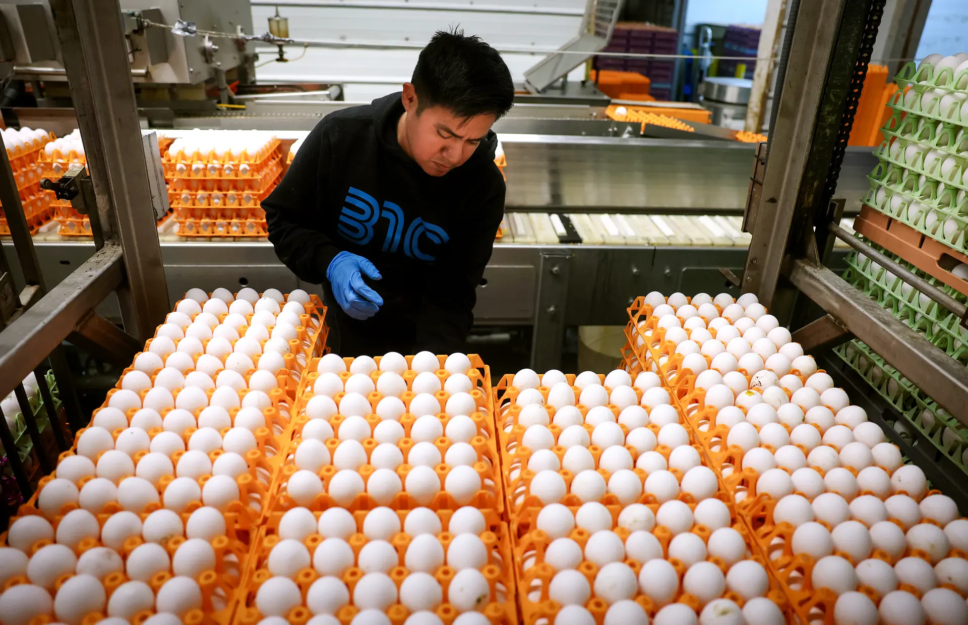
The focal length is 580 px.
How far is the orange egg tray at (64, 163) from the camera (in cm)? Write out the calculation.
Edges: (38, 160), (86, 165)
Actual size ≈ 19.6 cm
Apparent size = √((86 − 38)² + (165 − 160)²) = 48 px
Depth = focal length × actual size ÷ apparent size = 580 × 19.6 ÷ 48 = 236.8 cm
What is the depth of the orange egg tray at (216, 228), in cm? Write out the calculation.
Edges: (177, 227), (266, 227)
Actual size ≈ 37.8 cm
Apparent size = 266 − 177 = 89 px
Depth = focal length × actual size ÷ apparent size = 580 × 37.8 ÷ 89 = 246.3 cm
